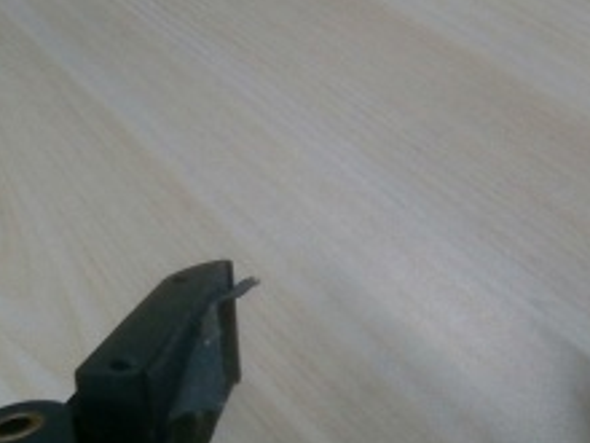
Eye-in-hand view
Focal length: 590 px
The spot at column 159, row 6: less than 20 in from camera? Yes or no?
yes
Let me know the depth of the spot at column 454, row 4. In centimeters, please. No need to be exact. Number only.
17
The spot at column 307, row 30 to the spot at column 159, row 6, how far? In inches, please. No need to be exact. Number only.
2
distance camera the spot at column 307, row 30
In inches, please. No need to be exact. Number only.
7
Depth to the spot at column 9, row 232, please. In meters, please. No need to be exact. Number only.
0.17
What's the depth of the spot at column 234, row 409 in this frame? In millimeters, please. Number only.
127
